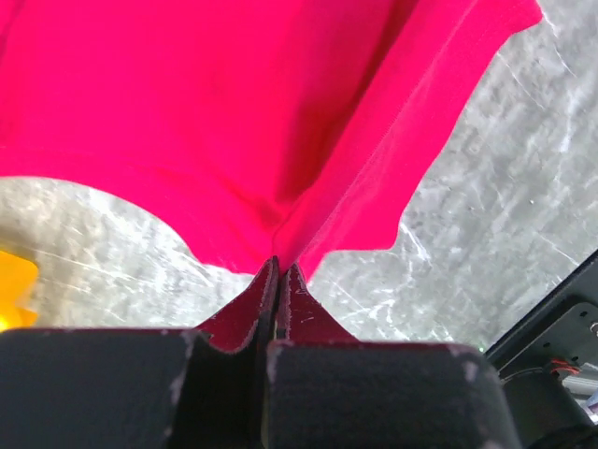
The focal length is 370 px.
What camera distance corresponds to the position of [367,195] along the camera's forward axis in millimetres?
237

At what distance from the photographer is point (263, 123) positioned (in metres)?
0.213

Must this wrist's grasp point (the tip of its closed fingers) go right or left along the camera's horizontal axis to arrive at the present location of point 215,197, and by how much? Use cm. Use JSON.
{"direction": "left", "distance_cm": 4.6}

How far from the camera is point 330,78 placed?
204 millimetres

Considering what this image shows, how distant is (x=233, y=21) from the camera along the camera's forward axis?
0.606ft

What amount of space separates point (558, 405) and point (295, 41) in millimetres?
340

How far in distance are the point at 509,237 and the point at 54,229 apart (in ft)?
1.049

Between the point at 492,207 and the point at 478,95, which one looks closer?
the point at 478,95

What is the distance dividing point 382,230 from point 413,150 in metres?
0.060

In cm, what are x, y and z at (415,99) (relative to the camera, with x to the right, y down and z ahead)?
(6.7, -7.2, 20.7)

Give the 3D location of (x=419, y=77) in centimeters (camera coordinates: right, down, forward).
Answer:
(6.6, -8.1, 19.6)

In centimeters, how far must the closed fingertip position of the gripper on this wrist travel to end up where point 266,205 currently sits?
9.2

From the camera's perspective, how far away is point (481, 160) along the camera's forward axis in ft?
0.782

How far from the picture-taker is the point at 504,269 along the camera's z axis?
11.24 inches

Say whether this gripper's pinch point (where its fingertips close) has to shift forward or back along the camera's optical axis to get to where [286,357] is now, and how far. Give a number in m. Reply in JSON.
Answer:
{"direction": "back", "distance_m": 0.117}

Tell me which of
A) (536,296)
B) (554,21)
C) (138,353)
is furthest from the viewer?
(536,296)

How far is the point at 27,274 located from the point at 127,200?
85 mm

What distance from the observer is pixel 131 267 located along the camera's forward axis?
257mm

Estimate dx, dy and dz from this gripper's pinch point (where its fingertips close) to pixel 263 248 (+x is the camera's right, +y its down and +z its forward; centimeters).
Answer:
(-1.7, -0.3, 10.2)

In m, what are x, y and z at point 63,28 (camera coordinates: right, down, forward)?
(-0.117, -0.099, 0.180)

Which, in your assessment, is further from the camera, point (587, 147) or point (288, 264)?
point (587, 147)

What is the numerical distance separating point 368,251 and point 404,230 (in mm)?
29

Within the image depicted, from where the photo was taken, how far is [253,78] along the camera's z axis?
0.200 m

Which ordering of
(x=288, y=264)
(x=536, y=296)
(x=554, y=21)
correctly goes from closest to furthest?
1. (x=288, y=264)
2. (x=554, y=21)
3. (x=536, y=296)

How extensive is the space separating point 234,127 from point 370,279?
0.493 feet

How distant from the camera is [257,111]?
0.685 feet

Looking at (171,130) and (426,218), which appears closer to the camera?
(171,130)
